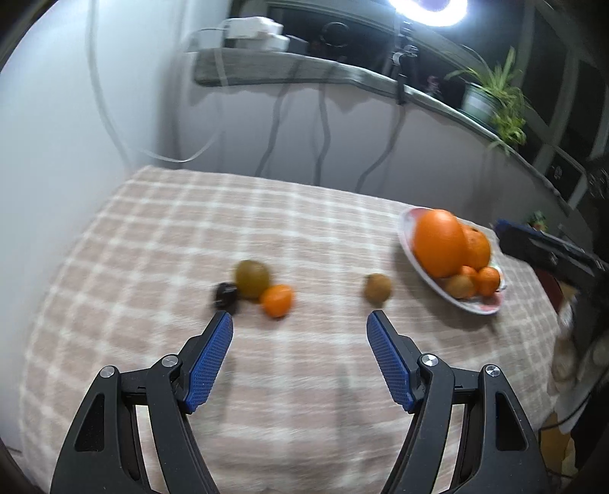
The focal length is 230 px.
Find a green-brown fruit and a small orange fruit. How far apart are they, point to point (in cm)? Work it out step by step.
Green-brown fruit: at (252, 278), depth ≈ 18.3 cm
Small orange fruit: at (278, 300), depth ≈ 17.9 cm
Difference across the image ≈ 2.7 cm
Depth difference = 18.3 - 17.9 = 0.4 cm
Distance = √(difference across the image² + depth difference²) = √(2.7² + 0.4²) = 2.7 cm
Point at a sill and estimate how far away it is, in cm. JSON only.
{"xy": [343, 76], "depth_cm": 34.4}
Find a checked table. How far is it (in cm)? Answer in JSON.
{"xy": [305, 399], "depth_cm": 14.0}
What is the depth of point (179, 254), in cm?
20.9
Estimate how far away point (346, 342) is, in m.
0.179
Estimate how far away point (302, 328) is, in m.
0.183
